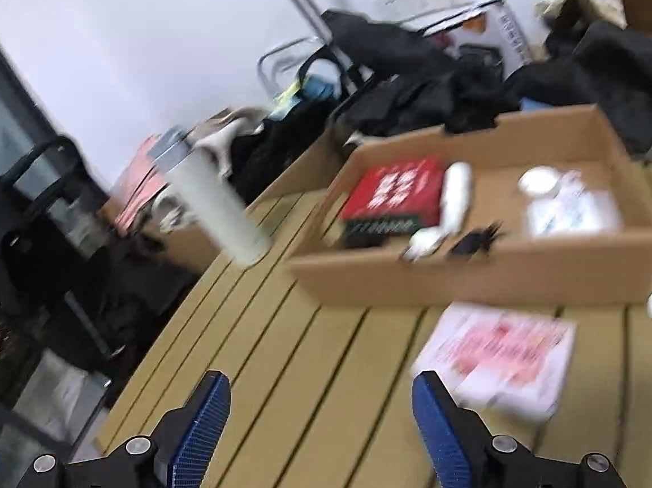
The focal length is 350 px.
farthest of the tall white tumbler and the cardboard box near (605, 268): tall white tumbler
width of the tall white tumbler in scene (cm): 6.4
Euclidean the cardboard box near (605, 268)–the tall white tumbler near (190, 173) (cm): 44.6
